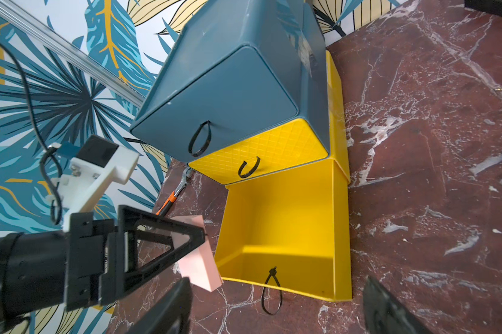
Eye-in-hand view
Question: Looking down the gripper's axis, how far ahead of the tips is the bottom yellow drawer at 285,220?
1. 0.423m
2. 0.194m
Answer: 2

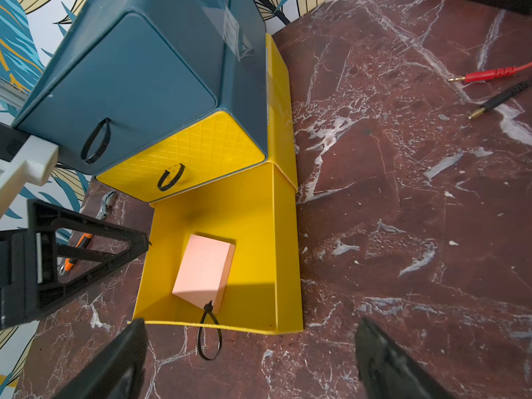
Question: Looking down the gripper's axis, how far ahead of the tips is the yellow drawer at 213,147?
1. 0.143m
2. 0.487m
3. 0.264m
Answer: 1

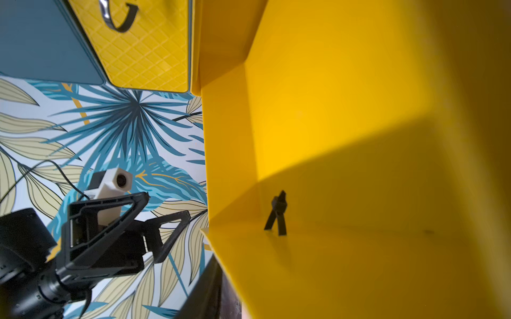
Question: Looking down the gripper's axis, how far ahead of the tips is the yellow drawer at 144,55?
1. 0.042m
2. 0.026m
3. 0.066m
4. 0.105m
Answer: 4

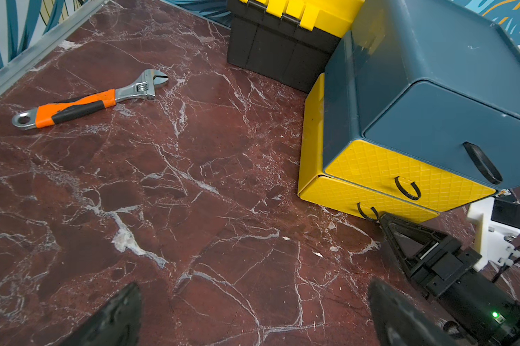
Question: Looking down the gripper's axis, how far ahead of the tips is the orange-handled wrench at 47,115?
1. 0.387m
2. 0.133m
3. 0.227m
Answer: 3

